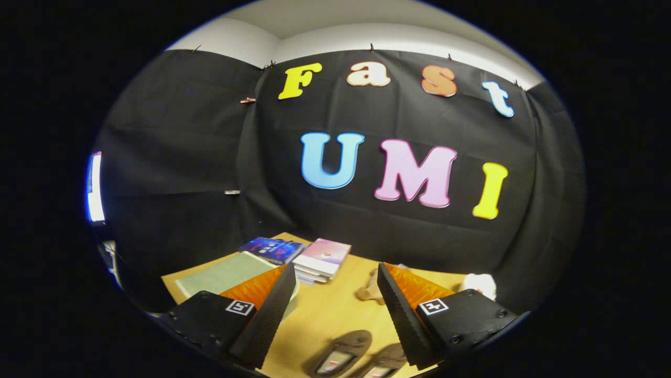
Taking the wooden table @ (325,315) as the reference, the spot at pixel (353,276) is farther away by 9.2 inches.
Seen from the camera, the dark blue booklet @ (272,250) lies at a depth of 26.3 inches.
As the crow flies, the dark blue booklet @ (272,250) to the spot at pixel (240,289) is 25.7 inches.
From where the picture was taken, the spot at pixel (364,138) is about 31.1 inches away.
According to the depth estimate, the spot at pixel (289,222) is 43.5 inches from the camera.
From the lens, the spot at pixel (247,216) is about 44.4 inches away.
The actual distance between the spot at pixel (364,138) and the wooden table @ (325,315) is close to 33.4 inches.
